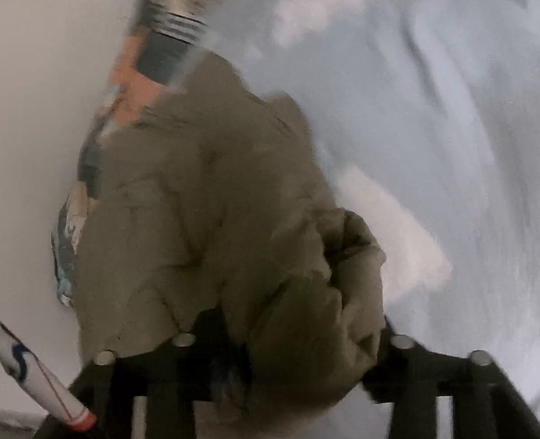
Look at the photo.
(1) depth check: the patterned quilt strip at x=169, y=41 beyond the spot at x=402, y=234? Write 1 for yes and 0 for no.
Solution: 1
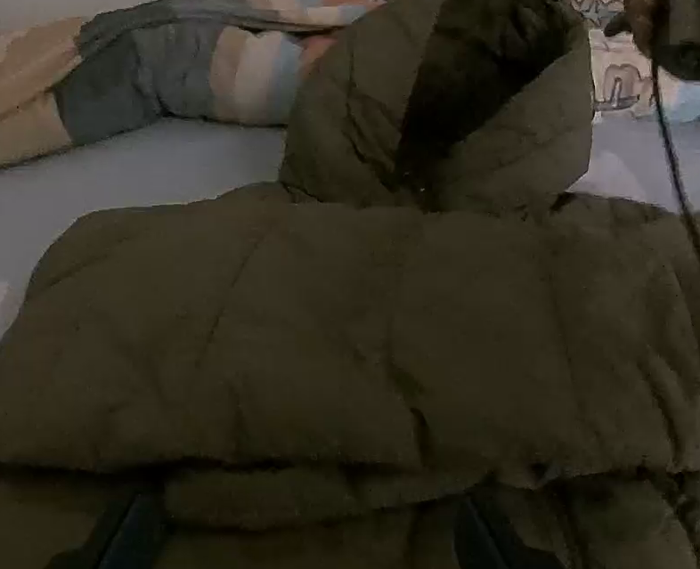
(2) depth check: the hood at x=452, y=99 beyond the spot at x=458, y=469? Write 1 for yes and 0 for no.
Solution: 1
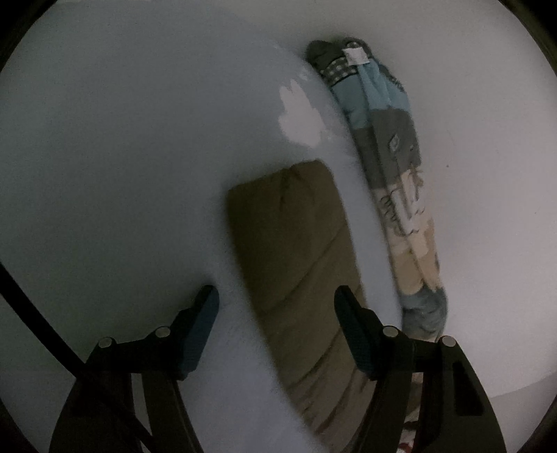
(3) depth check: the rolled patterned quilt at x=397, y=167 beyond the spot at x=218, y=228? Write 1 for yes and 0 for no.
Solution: 1
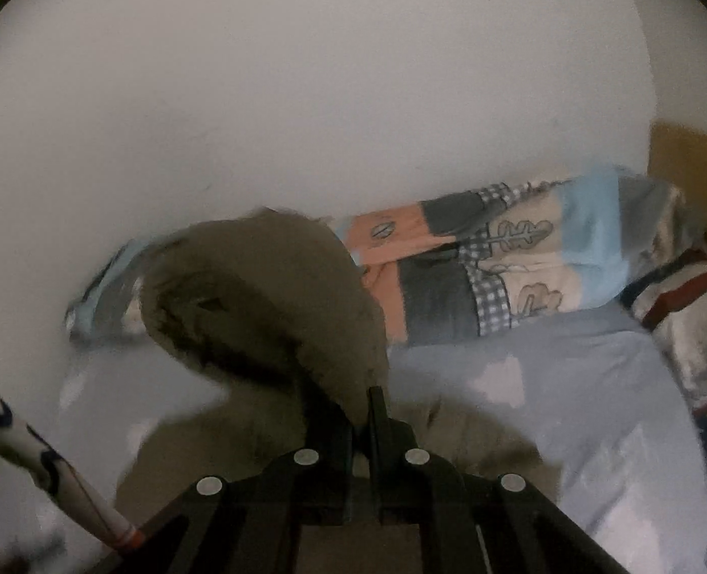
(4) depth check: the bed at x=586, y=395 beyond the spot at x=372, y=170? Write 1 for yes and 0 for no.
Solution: 0
